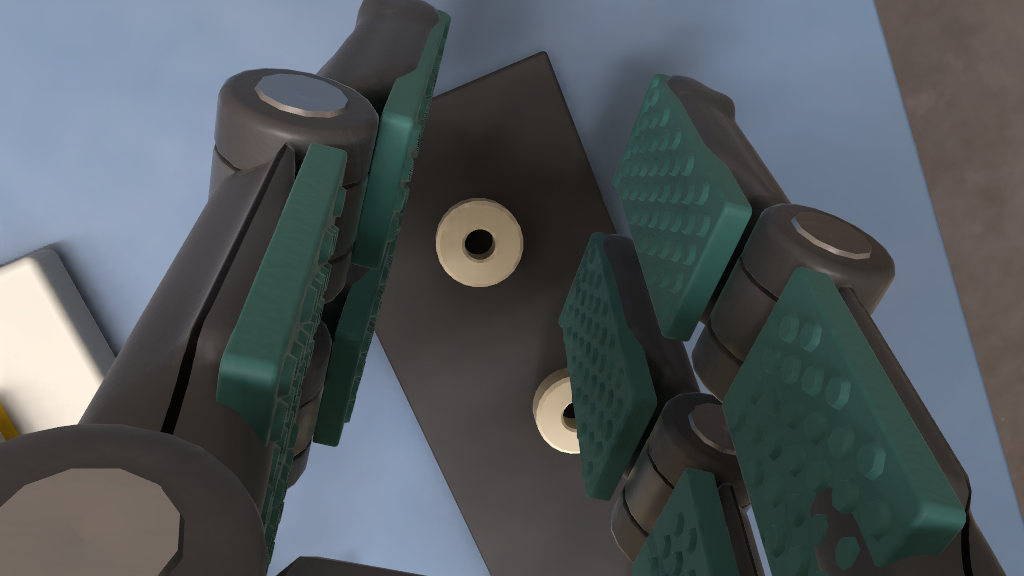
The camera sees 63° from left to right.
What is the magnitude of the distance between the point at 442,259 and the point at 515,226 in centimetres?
1.7

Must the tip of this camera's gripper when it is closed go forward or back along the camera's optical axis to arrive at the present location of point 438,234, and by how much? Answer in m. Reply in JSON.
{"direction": "forward", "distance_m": 0.051}

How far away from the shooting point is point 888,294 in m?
0.205

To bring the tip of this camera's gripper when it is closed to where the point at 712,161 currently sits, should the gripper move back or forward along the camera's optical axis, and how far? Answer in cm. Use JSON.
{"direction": "back", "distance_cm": 2.3}

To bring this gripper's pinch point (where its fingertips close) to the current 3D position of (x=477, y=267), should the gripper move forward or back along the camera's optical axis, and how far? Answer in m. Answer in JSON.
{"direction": "forward", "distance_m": 0.053}

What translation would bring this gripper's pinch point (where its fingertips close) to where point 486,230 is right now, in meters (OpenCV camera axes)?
(-0.005, -0.004, 0.052)

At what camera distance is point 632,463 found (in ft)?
0.411

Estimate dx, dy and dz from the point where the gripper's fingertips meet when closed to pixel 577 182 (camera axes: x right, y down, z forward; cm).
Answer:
(1.5, -1.5, 6.0)

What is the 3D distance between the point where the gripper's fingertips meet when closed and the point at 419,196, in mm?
61

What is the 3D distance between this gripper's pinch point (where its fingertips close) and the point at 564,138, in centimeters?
6.3

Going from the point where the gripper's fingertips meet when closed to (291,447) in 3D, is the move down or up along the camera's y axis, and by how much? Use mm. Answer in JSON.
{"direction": "down", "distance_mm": 26}

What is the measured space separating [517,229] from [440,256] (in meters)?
0.018

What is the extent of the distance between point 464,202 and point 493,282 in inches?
0.73

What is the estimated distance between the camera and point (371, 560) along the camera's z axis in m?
0.206

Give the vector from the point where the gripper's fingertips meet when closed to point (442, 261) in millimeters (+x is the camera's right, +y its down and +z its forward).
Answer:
(-15, 3, 52)

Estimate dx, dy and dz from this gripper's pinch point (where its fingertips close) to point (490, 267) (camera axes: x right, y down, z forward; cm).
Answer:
(-0.5, 0.4, 5.3)

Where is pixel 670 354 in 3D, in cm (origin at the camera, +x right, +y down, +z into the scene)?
(2.3, 1.0, 12.2)

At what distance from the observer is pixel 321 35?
179 millimetres

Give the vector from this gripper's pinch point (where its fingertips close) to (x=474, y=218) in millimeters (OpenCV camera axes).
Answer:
(-8, -6, 51)

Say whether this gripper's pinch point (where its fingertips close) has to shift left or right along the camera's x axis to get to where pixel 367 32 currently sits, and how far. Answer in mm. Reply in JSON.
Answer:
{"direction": "left", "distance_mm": 19}
